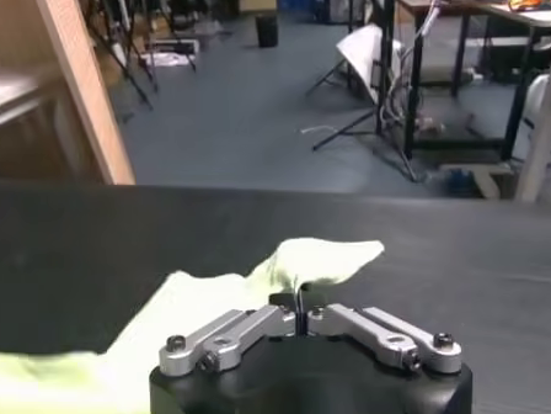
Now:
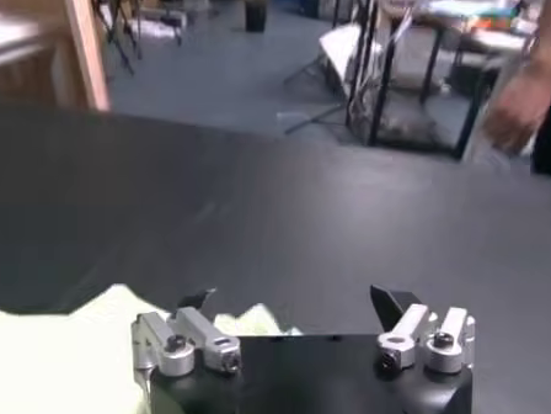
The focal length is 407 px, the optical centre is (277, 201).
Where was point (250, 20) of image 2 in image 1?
[262, 36]
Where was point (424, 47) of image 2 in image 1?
[450, 37]
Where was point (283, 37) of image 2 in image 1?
[298, 48]
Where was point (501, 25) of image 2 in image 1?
[549, 1]
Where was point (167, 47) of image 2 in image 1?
[183, 75]
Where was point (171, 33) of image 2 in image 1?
[185, 61]
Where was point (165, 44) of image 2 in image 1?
[180, 73]
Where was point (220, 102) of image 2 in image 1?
[242, 125]
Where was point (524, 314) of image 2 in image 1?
out of view
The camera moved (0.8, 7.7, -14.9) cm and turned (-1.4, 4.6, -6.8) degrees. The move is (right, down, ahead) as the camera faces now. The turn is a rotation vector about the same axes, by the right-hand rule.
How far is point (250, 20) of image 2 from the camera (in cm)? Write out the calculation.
Match in image 1: (262, 36)
Lens distortion: small
Without the rotation = (262, 36) rotated by (1.4, -4.6, 6.8) degrees = (249, 21)
Shift in x = 249 - 250 = -1 px, too small to triangulate
Depth by eye ≈ 501.4 cm
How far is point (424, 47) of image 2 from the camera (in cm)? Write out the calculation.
Match in image 1: (450, 37)
Lens distortion: small
Without the rotation = (450, 37) rotated by (1.4, -4.6, 6.8) degrees = (432, 50)
Shift in x = 432 - 424 = 8 px, too small to triangulate
Depth by eye ≈ 401.0 cm
